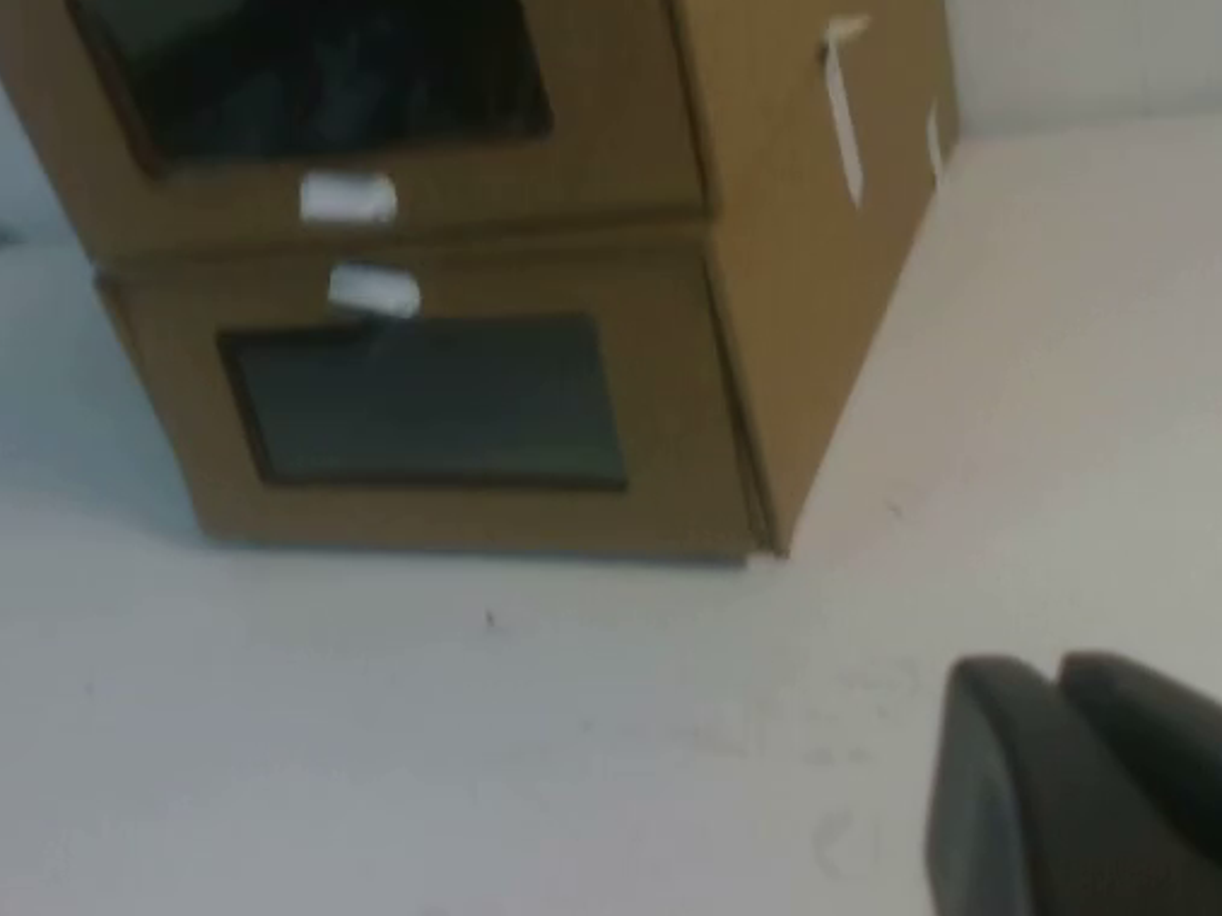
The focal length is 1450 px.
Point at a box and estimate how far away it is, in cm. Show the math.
Position in the image: (208, 56)
Edges: (3, 79), (799, 79)
Apparent size = 799 - 3 = 796 px
Real size ~ 30.1 cm
Distance from the camera = focal length * real size / apparent size = 1450 * 30.1 / 796 = 54.8 cm
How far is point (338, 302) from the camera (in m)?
0.569
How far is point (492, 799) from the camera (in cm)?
49.3
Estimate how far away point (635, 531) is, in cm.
57.2
